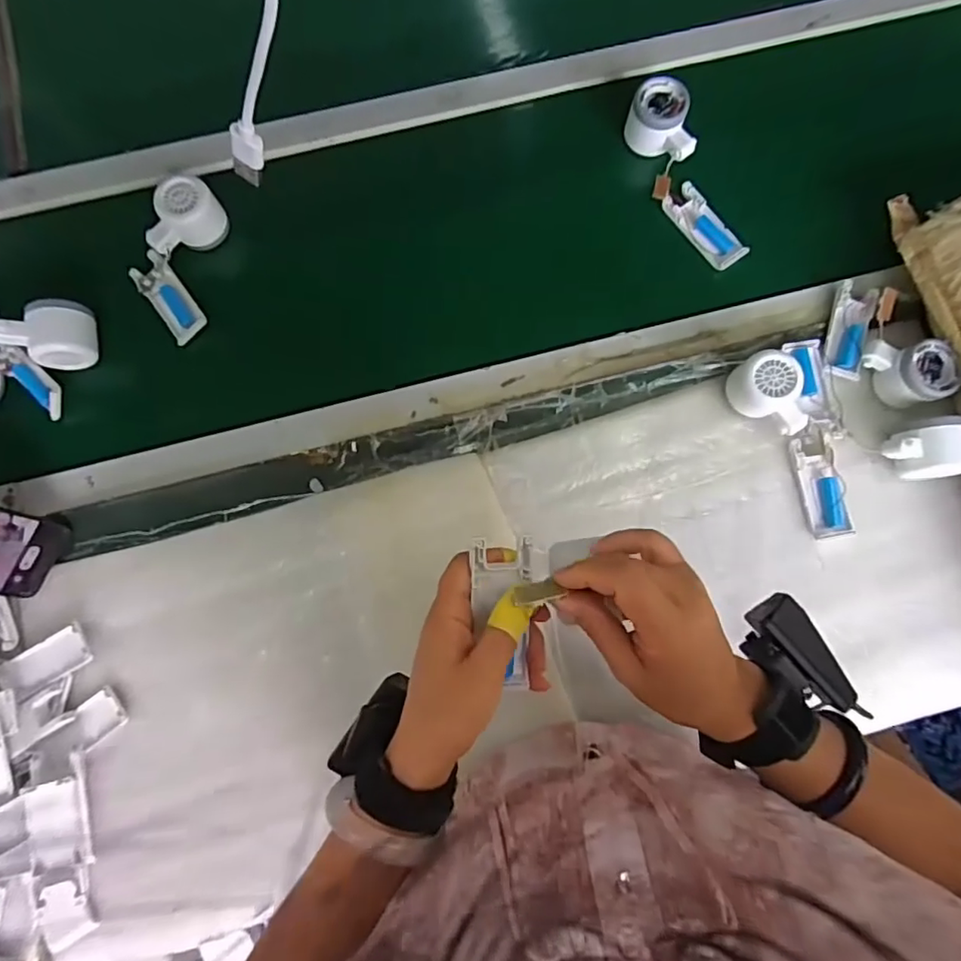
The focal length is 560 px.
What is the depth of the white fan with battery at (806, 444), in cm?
56.3
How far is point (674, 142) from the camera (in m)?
0.584
